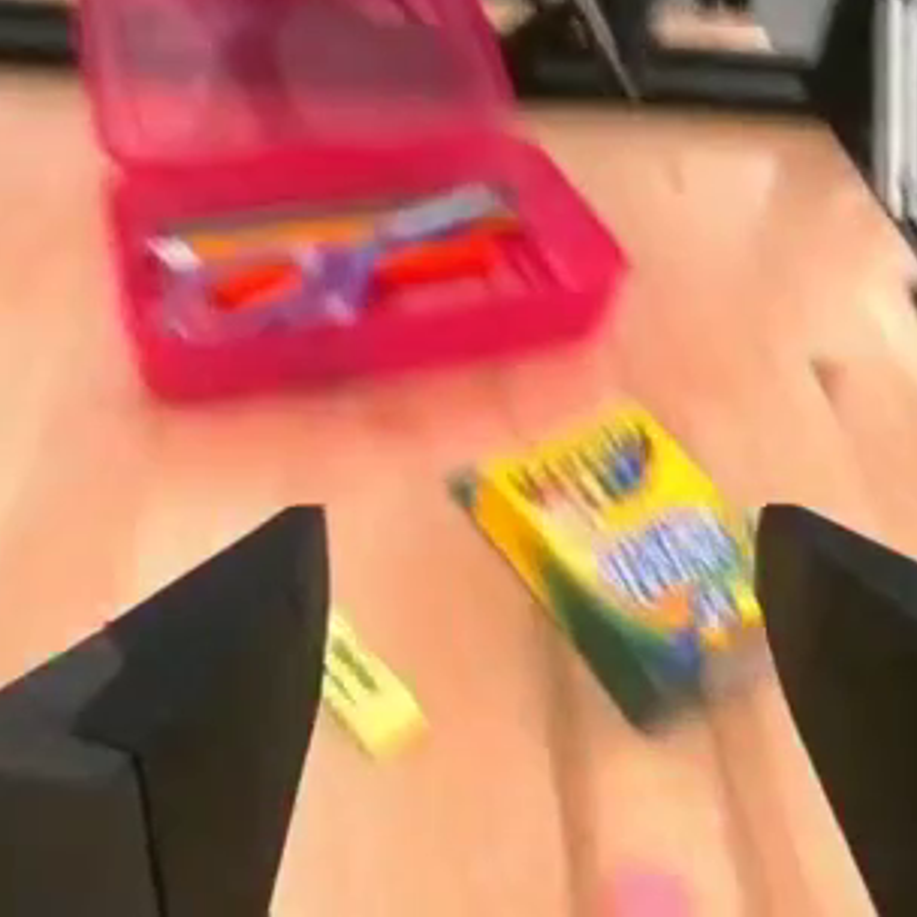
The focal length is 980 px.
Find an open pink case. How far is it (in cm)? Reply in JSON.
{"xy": [396, 354], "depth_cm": 40.4}
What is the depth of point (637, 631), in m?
0.30
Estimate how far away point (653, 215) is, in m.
0.54
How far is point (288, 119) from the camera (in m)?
0.50
